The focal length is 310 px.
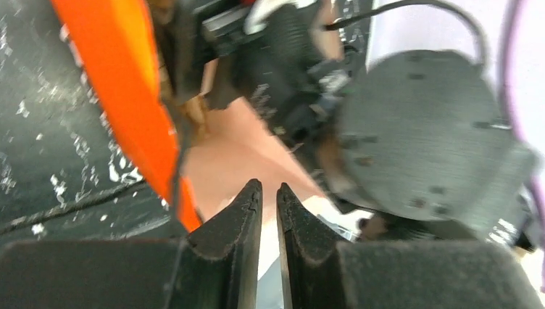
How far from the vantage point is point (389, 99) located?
0.10m

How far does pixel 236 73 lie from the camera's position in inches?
7.15

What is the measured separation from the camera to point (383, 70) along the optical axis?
4.05 inches

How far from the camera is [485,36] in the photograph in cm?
51.8

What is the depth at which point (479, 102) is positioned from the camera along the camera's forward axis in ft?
0.33

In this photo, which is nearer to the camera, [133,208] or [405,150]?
[405,150]

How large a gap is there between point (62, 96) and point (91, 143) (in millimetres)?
66

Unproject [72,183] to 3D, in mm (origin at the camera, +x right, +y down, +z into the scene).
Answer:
(-254, 37, 395)

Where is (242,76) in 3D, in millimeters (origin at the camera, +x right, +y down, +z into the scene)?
(-17, -45, 180)

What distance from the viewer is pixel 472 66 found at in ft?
0.33

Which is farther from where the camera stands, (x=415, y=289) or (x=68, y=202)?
(x=68, y=202)

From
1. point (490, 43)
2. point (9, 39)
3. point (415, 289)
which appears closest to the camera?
point (415, 289)

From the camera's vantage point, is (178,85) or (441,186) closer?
(441,186)

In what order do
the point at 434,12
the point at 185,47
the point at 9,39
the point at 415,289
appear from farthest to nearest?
the point at 434,12
the point at 9,39
the point at 185,47
the point at 415,289

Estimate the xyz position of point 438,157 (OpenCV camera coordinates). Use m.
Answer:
(0.052, 0.001, 0.098)

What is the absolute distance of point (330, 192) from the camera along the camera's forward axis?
182 mm

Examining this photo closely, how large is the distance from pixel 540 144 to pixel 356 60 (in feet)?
1.14

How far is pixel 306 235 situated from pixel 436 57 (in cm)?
7.3

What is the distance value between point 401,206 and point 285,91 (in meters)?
0.10

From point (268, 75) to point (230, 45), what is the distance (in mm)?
27

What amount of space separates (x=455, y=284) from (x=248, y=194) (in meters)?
0.10

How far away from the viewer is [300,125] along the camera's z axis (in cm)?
17.2

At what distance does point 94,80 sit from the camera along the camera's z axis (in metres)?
0.34
